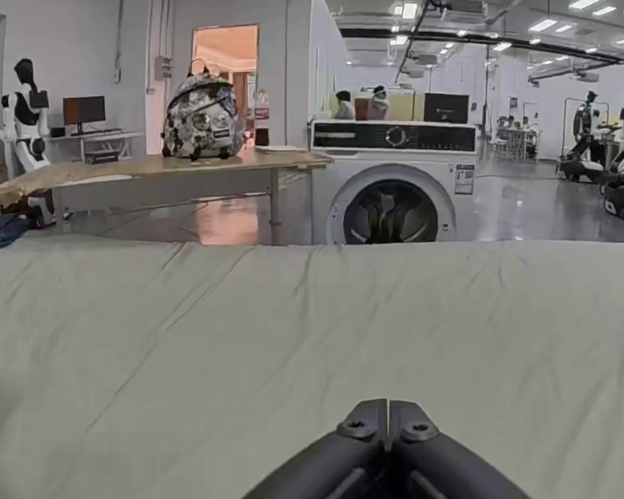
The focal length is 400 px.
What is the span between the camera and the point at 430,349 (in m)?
0.497

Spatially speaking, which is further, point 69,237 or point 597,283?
point 69,237

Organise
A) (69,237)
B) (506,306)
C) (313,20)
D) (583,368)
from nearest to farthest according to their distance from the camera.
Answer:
(583,368) → (506,306) → (69,237) → (313,20)

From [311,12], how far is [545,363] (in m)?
6.533

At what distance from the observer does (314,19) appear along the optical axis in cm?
590.8

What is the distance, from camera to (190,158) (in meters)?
1.285

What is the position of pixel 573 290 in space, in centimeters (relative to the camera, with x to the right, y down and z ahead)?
(45.9, 8.0, 61.3)

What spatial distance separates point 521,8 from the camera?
6.386 meters

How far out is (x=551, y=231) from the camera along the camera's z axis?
122.63 inches

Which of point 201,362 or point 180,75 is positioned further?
point 180,75

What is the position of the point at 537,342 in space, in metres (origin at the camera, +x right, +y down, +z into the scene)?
(0.301, 0.132, 0.482)

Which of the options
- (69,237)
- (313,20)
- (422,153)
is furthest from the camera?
(313,20)

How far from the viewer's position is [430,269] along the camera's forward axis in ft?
2.473

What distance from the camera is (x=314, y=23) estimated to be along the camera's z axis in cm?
602.6

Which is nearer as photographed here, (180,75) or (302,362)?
(302,362)

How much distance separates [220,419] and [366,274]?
0.423 metres

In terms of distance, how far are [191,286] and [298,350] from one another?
0.290 meters

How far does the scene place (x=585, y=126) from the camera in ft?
17.430

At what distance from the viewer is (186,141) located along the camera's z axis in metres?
1.265

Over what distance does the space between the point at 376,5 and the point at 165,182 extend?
7985 millimetres

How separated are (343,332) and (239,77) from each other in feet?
22.593

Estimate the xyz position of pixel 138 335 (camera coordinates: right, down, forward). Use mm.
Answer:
(-254, 125, 555)

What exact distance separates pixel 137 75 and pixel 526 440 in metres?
6.588
